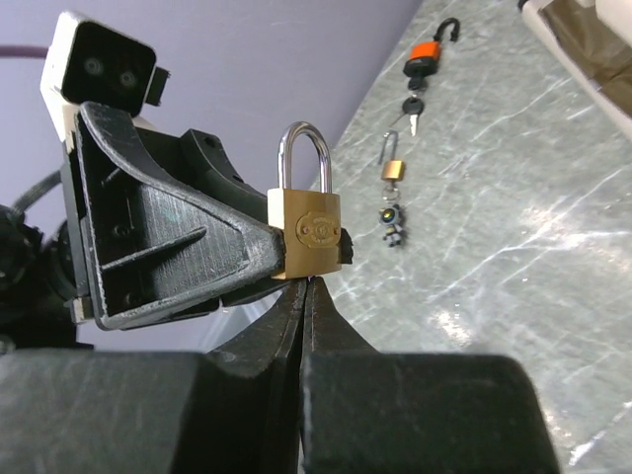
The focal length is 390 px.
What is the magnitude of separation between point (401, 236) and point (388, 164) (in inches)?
4.24

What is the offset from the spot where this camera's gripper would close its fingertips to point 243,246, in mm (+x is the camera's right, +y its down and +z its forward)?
(-23, -14, -13)

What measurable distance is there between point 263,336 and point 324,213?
0.067 metres

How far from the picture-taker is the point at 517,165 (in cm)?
42.6

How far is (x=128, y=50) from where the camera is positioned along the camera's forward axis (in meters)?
0.203

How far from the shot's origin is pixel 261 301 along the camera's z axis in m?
0.689

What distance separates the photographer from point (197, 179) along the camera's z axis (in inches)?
8.31

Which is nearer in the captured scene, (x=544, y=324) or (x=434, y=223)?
(x=544, y=324)

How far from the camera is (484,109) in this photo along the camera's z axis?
474mm

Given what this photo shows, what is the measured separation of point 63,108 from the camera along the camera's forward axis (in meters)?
0.189

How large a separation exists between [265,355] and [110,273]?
0.112m

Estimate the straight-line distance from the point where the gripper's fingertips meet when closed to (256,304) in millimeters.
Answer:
573

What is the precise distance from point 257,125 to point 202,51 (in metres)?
0.132

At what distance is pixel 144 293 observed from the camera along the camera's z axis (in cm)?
16.3

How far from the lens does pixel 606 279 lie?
34.1 centimetres

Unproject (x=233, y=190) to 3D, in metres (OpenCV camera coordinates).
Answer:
(-0.045, -0.022, 0.194)

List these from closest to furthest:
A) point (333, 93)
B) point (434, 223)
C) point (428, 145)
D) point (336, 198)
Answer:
point (336, 198) → point (434, 223) → point (428, 145) → point (333, 93)

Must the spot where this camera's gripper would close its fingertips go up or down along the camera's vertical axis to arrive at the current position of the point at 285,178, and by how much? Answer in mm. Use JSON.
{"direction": "up", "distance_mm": 39}

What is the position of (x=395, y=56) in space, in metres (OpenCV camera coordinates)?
(0.114, -0.282, 0.611)

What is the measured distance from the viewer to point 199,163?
210 mm

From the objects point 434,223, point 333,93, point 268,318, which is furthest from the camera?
point 333,93

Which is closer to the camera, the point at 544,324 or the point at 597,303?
the point at 597,303

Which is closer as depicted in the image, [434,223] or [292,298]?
[292,298]

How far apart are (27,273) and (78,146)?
0.100 meters

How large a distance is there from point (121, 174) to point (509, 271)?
0.373 meters

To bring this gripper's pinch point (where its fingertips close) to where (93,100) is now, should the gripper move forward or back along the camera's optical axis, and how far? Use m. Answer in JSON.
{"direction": "forward", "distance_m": 0.051}

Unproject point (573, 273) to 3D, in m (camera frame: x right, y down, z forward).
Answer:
(0.235, 0.036, 0.361)
